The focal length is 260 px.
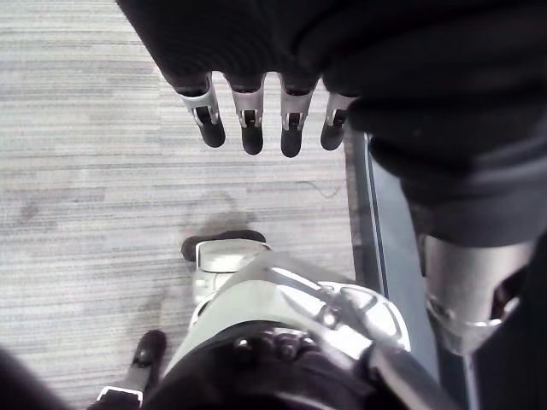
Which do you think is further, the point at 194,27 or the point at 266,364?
the point at 266,364

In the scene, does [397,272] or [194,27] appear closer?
[194,27]

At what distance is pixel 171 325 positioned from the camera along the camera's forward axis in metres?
0.556

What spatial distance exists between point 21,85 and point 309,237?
734 millimetres

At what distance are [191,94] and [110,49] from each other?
0.698 meters

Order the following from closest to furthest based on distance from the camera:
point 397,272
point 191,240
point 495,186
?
point 495,186
point 397,272
point 191,240

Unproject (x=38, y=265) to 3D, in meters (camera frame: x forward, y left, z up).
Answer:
(0.533, 0.502, -0.110)

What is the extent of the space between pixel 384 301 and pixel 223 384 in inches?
4.85

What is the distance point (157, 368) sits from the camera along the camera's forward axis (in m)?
0.506

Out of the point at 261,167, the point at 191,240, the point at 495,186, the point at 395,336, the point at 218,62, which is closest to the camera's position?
the point at 495,186

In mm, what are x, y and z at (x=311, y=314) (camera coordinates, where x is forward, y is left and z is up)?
(145, -17, -57)

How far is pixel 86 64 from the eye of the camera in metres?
0.599

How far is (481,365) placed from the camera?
478 mm

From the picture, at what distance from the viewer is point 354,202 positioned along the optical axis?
25.60 inches

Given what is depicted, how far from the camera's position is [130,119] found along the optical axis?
0.599 m

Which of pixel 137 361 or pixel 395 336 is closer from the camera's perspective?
pixel 395 336

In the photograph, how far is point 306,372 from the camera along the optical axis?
10.8 cm

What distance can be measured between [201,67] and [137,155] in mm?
596

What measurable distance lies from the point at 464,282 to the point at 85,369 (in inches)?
27.65

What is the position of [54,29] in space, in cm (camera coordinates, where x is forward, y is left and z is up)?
(59.6, 53.2, 42.7)

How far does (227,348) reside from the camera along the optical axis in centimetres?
11.7

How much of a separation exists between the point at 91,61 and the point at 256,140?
2.208ft

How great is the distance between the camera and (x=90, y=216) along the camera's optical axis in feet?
1.836
